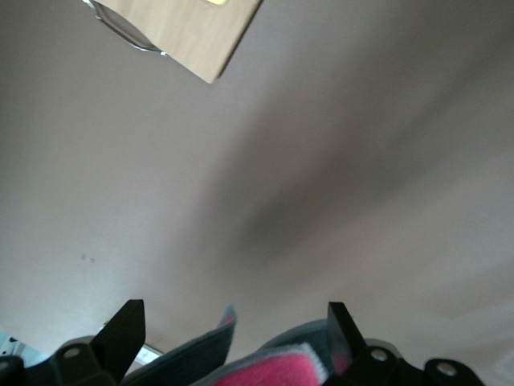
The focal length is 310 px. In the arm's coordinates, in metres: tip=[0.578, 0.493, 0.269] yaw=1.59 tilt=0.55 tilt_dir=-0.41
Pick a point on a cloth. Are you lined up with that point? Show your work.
Cloth: pixel (280, 365)
Where the gripper would land: (301, 120)
Offset right in the image: about 0.026 m (measured parallel to the ground, though from here the point appears left of the landing spot)
Offset up in the image: about -0.025 m
Image right, in the arm's axes = (cos(yaw), sin(yaw)) = (cos(1.59), sin(1.59)) = (-0.019, 1.000)
Image up, in the arm's axes = (-sin(yaw), cos(yaw)) = (-1.000, -0.019)
Move = offset right * image right + offset up * image up = 0.026 * (-0.019, 1.000) + (-0.025) * (-1.000, -0.019) = (0.025, 0.026) m
New position = tip + move = (0.578, 0.493) + (0.025, 0.026) = (0.603, 0.519) m
Distance to move = sqrt(0.025^2 + 0.026^2) = 0.036 m
Lined up (within 0.02 m)? 0.036 >= 0.02, so no
